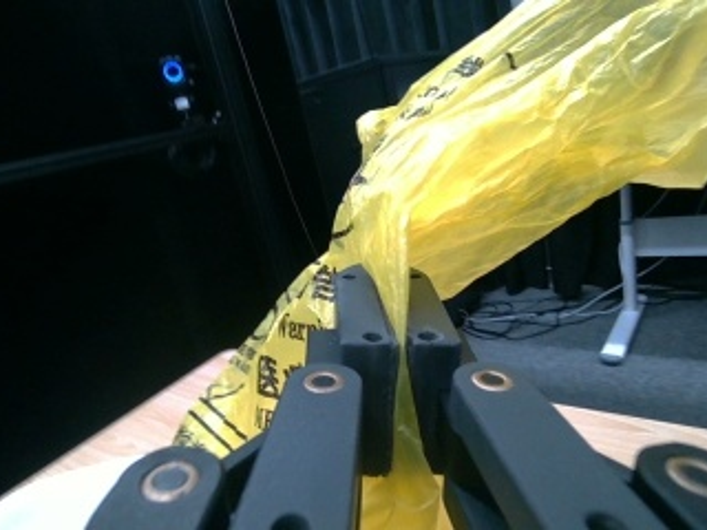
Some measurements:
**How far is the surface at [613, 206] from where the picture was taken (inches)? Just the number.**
75.8

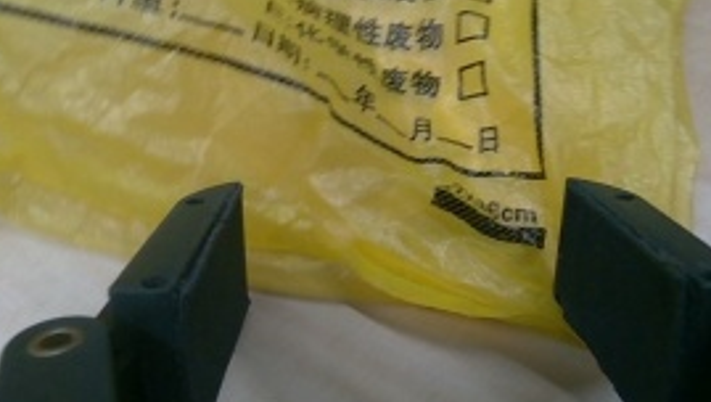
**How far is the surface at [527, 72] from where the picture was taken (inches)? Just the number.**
4.1

